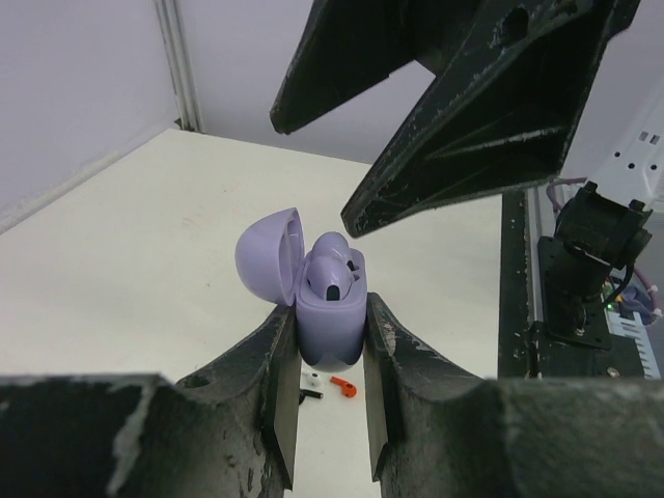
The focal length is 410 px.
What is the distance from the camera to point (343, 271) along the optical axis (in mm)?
115

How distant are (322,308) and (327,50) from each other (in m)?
0.119

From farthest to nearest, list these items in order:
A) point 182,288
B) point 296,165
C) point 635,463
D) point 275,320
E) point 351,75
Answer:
1. point 296,165
2. point 182,288
3. point 351,75
4. point 275,320
5. point 635,463

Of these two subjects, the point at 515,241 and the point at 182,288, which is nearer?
the point at 182,288

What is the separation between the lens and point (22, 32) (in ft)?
1.832

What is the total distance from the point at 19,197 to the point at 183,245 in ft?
0.892

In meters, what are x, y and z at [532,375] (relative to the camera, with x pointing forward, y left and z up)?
(0.439, -0.212, -0.139)

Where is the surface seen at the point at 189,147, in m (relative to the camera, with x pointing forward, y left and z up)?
(0.808, 0.299, 0.201)

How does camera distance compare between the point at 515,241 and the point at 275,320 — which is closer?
the point at 275,320

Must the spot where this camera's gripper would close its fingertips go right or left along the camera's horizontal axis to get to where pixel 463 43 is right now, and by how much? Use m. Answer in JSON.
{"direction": "right", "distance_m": 0.037}

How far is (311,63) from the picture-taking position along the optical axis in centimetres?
17.3

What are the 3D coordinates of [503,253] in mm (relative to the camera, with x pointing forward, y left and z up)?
(595, -244, -8)

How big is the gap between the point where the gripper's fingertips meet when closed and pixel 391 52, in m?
0.120

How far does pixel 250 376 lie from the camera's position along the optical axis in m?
0.077

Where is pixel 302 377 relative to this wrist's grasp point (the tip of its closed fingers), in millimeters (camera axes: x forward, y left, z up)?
(273, 35, -115)

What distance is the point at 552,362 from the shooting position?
1.459 feet

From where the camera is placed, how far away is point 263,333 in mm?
105

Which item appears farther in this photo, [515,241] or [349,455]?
[515,241]

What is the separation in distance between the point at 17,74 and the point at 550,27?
71.2 centimetres

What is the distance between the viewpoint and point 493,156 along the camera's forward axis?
0.148 metres

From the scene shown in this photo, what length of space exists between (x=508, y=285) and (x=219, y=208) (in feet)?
1.476

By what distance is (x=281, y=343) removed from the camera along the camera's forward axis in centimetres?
9.7

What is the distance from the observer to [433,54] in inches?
7.22

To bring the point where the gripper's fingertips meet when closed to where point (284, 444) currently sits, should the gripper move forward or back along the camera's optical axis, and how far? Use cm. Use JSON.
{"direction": "back", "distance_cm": 5.8}

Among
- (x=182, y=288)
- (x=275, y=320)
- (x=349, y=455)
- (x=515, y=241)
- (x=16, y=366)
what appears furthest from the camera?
(x=515, y=241)

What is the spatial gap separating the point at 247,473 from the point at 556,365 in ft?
1.527

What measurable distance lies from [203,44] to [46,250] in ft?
1.661
